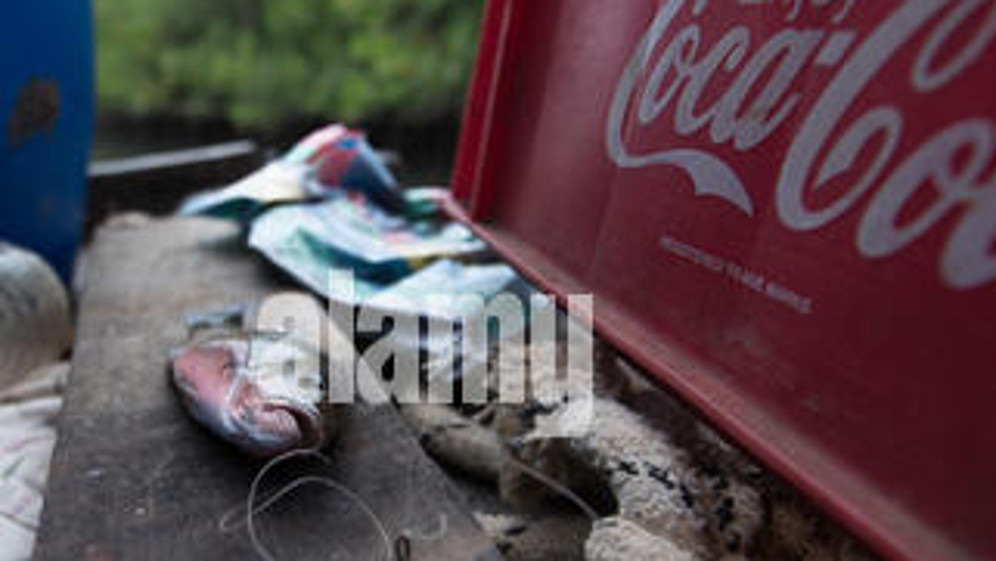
[request] how wide would u say the fish at [252, 385] is
[reply] Measured across, the fish at [252, 385] comes to 57 millimeters.
